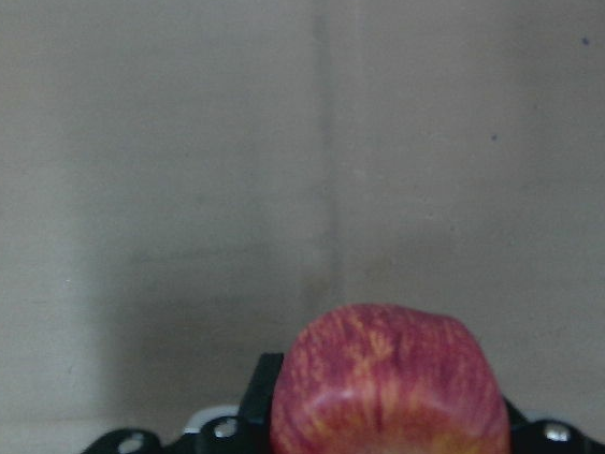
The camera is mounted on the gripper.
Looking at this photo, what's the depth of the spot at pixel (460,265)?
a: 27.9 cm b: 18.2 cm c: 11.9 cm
b: 18.2 cm
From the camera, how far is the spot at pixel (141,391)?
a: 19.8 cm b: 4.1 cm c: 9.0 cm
a: 19.8 cm
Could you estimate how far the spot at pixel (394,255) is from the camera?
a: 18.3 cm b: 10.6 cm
a: 18.3 cm
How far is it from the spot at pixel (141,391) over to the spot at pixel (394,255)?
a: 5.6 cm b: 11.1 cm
b: 11.1 cm
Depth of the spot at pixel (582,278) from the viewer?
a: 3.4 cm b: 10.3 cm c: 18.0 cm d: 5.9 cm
c: 18.0 cm
